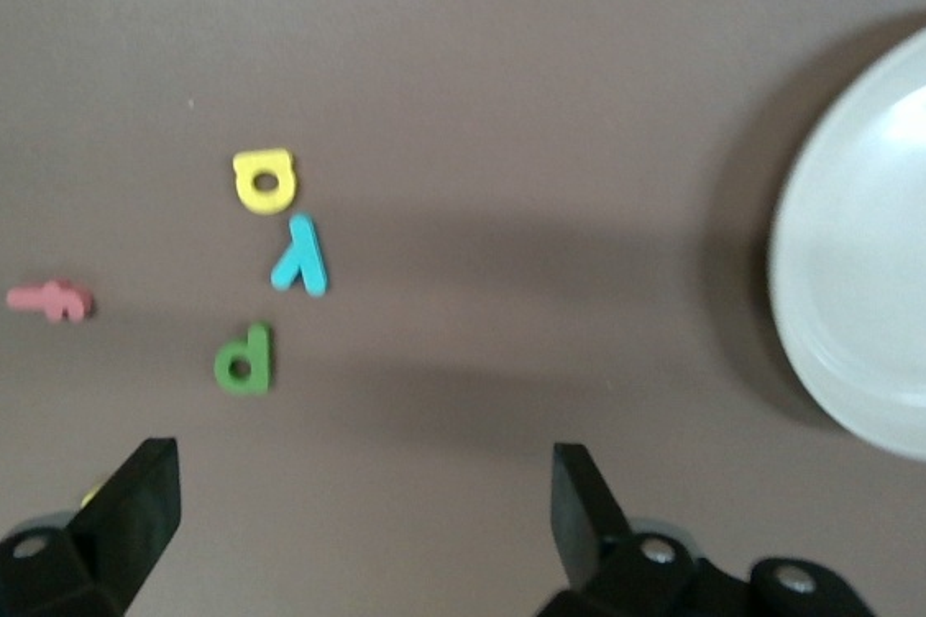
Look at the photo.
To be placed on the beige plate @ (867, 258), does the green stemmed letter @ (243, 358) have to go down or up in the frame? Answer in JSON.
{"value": "up"}
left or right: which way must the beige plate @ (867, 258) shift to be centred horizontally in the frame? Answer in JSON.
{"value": "left"}
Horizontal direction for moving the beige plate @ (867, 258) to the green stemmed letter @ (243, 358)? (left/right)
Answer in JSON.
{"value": "left"}
